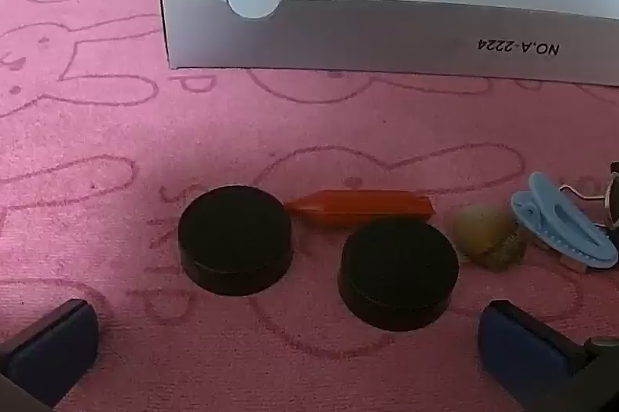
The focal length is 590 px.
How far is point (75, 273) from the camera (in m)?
0.168
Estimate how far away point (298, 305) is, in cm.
16.2
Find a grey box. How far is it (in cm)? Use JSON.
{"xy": [452, 49], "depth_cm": 23.4}
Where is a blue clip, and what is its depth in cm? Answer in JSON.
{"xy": [562, 225], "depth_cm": 16.8}
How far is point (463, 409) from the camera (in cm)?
13.8
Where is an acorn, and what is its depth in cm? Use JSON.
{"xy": [487, 235], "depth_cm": 16.5}
